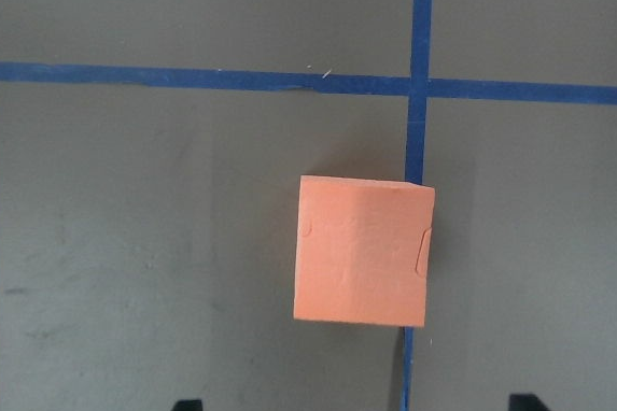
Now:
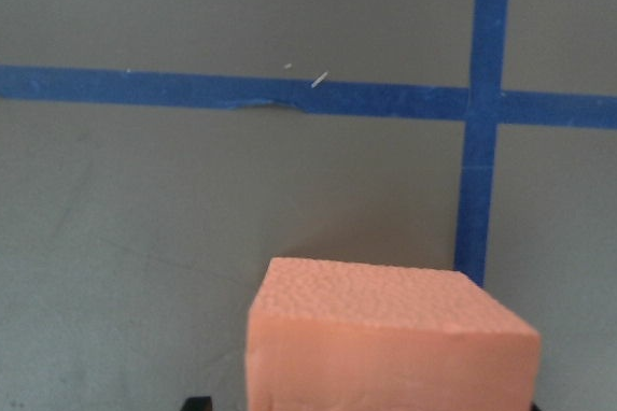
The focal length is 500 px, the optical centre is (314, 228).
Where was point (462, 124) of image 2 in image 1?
[407, 97]
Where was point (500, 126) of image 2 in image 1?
[428, 98]
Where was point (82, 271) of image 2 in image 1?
[191, 185]
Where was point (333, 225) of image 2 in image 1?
[335, 156]
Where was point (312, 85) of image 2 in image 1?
[323, 77]
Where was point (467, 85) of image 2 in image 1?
[409, 75]
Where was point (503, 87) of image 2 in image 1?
[429, 76]
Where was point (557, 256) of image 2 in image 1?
[463, 173]
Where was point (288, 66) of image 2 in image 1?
[309, 66]
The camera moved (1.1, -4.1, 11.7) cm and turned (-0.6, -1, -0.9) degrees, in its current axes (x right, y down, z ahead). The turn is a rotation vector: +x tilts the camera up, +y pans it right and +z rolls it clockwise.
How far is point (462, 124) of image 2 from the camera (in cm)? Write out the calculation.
Same point in image 1: (407, 97)
Lens distortion: small
With the camera's turn undone = (407, 97) rotated by (0.6, 1, 0.9) degrees = (418, 92)
Disparity in x = 418 - 462 = -44 px
Pixels from centre = 418 - 314 = 104 px
Depth = (focal length * move right - pixels from centre * move ahead) / disparity = (500 * 1.1 - 104 * 11.7) / (-44) = (550 - 1216.8) / (-44) = -666.8 / (-44) = 15.2 cm
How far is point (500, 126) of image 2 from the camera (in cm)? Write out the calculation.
Same point in image 1: (428, 98)
Lens distortion: small
With the camera's turn undone = (428, 98) rotated by (0.6, 1, 0.9) degrees = (440, 94)
Disparity in x = 440 - 500 = -60 px
Pixels from centre = 440 - 314 = 126 px
Depth = (focal length * move right - pixels from centre * move ahead) / disparity = (500 * 1.1 - 126 * 11.7) / (-60) = (550 - 1474.2) / (-60) = -924.2 / (-60) = 15.4 cm
